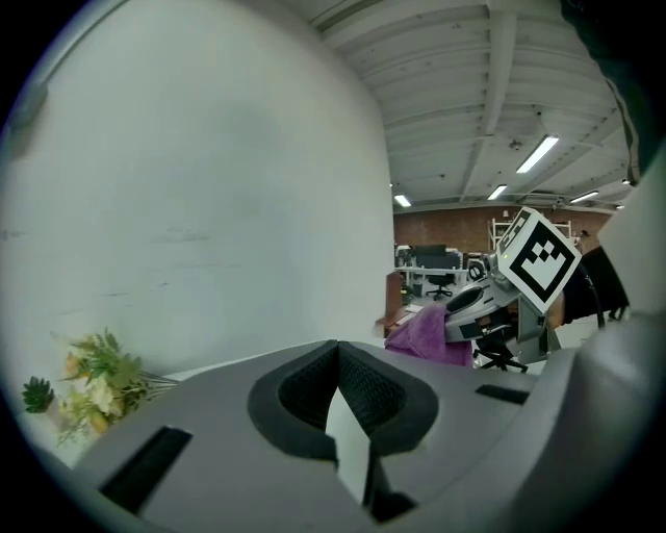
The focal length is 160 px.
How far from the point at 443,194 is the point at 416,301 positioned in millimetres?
3444

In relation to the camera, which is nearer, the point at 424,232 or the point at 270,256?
the point at 270,256

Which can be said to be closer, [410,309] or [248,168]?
[248,168]

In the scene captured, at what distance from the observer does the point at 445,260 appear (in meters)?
2.72

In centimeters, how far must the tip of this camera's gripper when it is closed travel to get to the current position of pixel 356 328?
78.2

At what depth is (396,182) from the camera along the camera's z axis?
3.55 meters

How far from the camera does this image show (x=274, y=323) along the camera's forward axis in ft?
1.36

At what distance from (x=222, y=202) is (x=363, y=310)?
0.84 m

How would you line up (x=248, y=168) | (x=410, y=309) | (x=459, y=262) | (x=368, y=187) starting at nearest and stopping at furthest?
(x=248, y=168), (x=368, y=187), (x=410, y=309), (x=459, y=262)

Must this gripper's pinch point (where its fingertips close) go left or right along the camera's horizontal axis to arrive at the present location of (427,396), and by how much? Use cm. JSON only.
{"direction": "right", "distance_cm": 2.9}

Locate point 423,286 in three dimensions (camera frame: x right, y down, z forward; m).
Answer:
(2.176, 0.538, 3.566)

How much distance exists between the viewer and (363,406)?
0.233 ft

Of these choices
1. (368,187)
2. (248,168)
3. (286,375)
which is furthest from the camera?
(368,187)

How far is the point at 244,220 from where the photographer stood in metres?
0.34

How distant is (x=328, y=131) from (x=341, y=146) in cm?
11.5

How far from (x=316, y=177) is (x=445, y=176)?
12.948 feet

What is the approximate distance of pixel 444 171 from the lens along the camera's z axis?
2.70 metres

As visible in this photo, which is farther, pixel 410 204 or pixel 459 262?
pixel 410 204

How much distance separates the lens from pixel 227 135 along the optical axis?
27.6 centimetres

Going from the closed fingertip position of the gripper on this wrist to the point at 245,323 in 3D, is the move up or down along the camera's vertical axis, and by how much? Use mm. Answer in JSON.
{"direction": "down", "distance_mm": 91}

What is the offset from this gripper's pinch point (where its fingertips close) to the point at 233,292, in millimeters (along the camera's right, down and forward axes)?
(-245, 10, 218)

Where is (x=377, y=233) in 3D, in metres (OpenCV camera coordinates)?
(0.295, -0.220, 1.063)

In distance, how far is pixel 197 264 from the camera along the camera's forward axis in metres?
0.26

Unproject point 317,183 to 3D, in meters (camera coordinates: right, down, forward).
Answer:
(-0.065, -0.311, 0.557)

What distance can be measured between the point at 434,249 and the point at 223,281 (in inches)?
135.53

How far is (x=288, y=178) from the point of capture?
447 mm

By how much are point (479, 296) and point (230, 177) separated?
0.52 metres
